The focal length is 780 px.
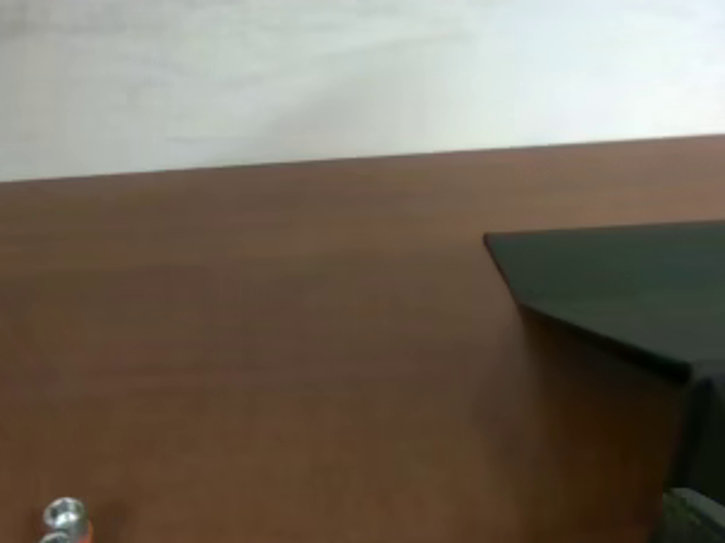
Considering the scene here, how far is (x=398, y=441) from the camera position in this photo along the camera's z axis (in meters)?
0.350

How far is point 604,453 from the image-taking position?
0.350m

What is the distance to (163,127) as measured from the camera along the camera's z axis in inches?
22.65

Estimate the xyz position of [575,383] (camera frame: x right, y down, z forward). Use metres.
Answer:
(0.102, 0.054, 0.389)

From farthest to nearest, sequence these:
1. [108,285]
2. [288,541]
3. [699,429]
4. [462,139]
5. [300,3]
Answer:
[462,139] → [300,3] → [108,285] → [288,541] → [699,429]

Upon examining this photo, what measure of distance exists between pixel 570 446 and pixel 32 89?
436mm

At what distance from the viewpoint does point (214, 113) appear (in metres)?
0.576

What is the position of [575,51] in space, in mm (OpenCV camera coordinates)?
(159, -167, 604)

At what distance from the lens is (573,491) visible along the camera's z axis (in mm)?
330

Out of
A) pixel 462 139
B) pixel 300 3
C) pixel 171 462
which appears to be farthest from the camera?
pixel 462 139

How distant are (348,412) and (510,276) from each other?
0.501 ft

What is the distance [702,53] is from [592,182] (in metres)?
0.146

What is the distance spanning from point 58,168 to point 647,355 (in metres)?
0.447

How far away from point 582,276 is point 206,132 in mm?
292

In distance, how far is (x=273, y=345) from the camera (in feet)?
1.338

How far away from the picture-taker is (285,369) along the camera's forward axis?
1.282ft

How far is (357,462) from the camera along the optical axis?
33.9 cm

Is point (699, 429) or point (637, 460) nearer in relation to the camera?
point (699, 429)

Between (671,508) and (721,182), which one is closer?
(671,508)

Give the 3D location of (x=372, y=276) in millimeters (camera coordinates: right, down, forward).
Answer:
(4, 3, 469)

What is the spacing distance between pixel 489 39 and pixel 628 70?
0.382 feet

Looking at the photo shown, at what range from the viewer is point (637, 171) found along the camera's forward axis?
0.600 m

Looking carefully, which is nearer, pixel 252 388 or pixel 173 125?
pixel 252 388
